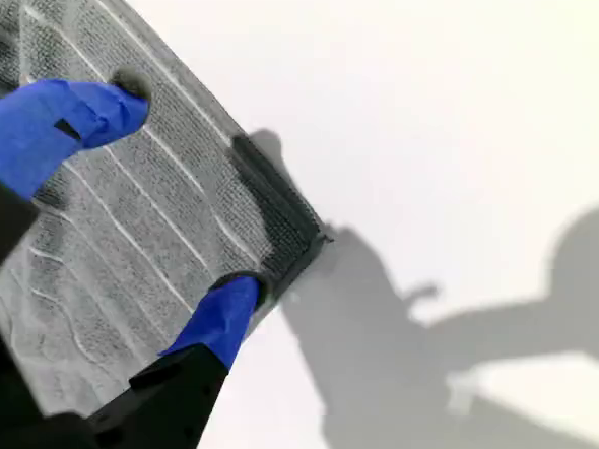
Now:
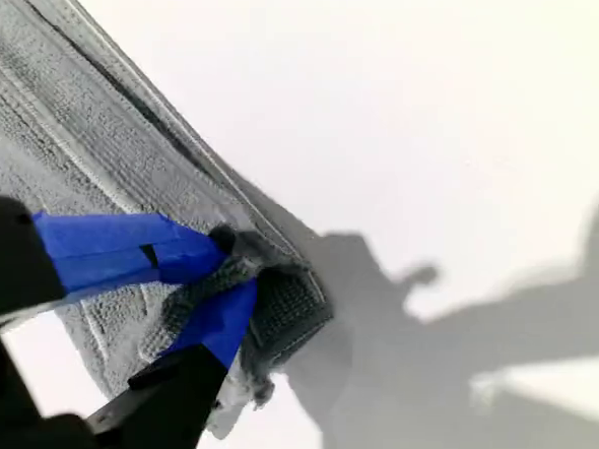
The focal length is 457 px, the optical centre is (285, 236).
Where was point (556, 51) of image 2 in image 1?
[556, 88]
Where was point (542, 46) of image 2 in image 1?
[546, 81]
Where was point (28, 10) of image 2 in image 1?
out of view
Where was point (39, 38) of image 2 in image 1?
out of view
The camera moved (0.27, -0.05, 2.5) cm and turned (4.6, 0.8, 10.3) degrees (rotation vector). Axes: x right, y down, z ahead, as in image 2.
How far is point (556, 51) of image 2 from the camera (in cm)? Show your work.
In image 1: (556, 88)
Lens distortion: small
With the camera's turn undone = (556, 88) rotated by (-4.6, -0.8, -10.3) degrees = (514, 85)
Disparity in x = 514 - 556 = -42 px
Pixels from centre = 514 - 285 = 229 px
Depth = (focal length * move right - pixels from centre * move ahead) / disparity = (457 * 0.27 - 229 * 2.5) / (-42) = (123.39 - 572.5) / (-42) = -449.11 / (-42) = 10.7 cm
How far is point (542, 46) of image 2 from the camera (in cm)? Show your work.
In image 1: (546, 81)
Lens distortion: small
With the camera's turn undone = (546, 81) rotated by (-4.6, -0.8, -10.3) degrees = (503, 80)
Disparity in x = 503 - 542 = -39 px
Pixels from centre = 503 - 285 = 218 px
Depth = (focal length * move right - pixels from centre * move ahead) / disparity = (457 * 0.27 - 218 * 2.5) / (-39) = (123.39 - 545) / (-39) = -421.61 / (-39) = 10.8 cm
